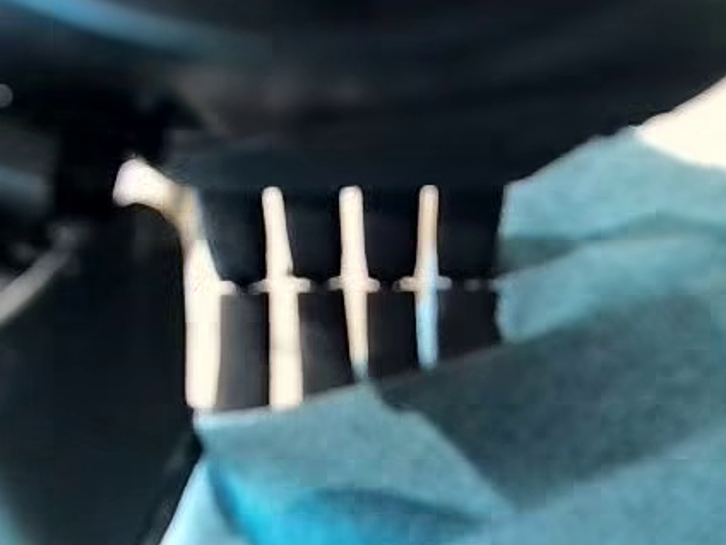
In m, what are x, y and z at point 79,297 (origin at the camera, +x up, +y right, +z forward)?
(-0.003, -0.038, 0.070)

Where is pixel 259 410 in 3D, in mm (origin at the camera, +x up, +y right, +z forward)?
(-36, -27, 136)

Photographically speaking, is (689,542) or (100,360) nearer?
(100,360)

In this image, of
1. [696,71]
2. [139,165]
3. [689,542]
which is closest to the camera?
[696,71]

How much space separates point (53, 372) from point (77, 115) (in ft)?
0.110

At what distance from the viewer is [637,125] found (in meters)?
0.069

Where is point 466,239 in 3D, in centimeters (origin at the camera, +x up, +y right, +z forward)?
(0.9, 2.8, 13.7)

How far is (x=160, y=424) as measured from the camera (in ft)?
0.303

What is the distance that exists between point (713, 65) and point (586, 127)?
0.62 inches

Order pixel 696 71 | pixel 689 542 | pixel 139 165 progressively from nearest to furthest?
pixel 696 71
pixel 139 165
pixel 689 542

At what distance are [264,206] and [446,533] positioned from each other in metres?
0.095

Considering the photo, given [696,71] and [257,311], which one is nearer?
[696,71]

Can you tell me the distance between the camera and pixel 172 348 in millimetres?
92

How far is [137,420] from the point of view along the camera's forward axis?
0.087 m

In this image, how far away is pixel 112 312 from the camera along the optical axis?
0.077 m

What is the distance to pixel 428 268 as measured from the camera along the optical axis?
0.145 metres

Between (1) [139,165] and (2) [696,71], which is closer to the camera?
(2) [696,71]

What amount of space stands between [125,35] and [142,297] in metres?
0.043

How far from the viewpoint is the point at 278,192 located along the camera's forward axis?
135mm

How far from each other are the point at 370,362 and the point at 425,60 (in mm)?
101

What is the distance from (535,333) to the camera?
0.149 metres

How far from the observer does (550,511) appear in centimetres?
12.6

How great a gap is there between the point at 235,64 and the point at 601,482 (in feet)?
0.421
